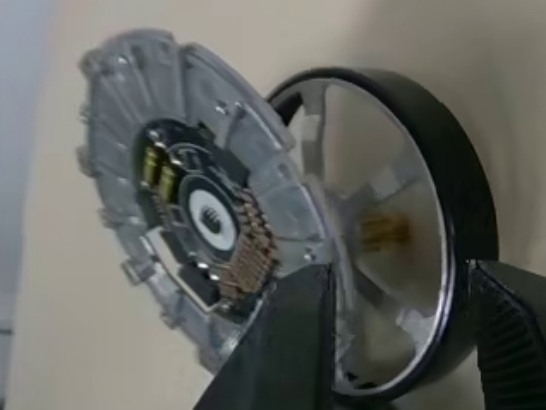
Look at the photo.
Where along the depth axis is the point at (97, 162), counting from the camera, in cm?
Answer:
around 19.2 cm
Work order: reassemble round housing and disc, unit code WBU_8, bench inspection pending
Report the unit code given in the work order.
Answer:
WBU_8
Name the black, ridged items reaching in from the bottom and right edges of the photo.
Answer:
gripper fingers
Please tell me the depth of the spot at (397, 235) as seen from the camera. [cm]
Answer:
around 17.6 cm
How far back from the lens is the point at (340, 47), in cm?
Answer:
around 21.4 cm
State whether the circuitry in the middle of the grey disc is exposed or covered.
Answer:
exposed
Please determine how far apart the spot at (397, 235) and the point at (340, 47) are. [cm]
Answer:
around 7.1 cm
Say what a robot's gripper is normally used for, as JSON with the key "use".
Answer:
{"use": "grasping and holding objects"}
